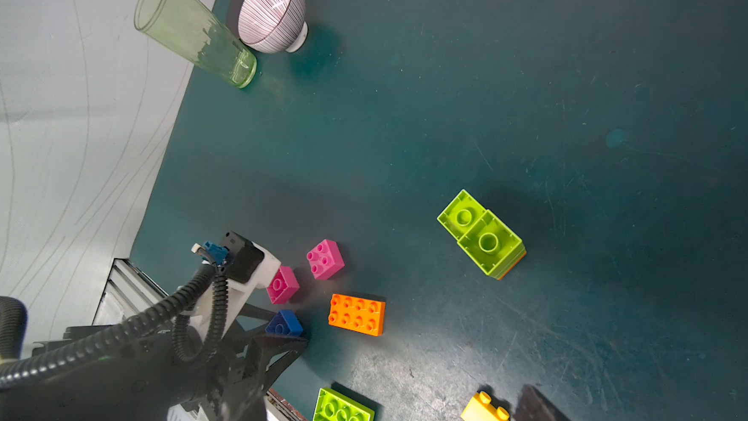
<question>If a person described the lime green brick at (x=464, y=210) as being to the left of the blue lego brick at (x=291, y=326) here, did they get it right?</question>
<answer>no</answer>
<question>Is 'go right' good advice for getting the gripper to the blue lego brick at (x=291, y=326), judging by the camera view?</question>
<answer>no</answer>
